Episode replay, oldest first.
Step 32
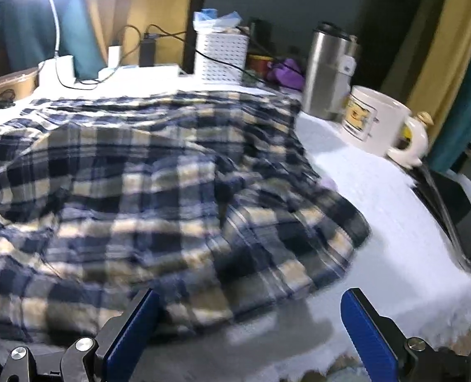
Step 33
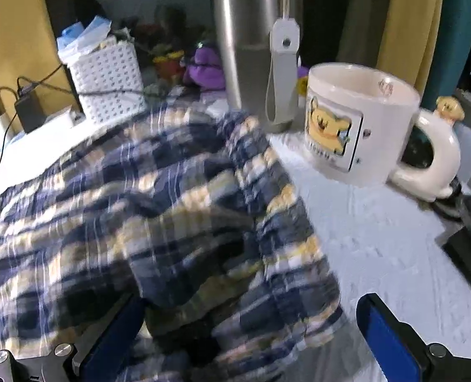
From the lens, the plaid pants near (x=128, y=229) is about 10.9 cm away.
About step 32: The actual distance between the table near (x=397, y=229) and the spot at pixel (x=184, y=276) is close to 19.9 cm.
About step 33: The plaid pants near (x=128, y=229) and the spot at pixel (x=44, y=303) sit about 7.0 cm from each other.
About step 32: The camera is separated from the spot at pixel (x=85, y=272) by 12.1 cm.
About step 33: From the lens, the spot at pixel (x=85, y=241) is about 11.8 cm away.
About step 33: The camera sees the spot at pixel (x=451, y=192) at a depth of 14.6 cm.
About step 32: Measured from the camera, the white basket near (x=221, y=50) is 45.8 cm away.
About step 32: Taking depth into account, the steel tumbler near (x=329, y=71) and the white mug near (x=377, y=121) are 11.3 cm apart.
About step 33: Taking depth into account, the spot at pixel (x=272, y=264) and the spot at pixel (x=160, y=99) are 32.1 cm apart.
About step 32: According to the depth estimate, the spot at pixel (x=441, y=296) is 14.9 cm from the camera.
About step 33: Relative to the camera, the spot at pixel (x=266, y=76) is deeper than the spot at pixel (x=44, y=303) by 11.3 cm.
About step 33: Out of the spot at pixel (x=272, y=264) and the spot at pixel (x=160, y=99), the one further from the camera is the spot at pixel (x=160, y=99).
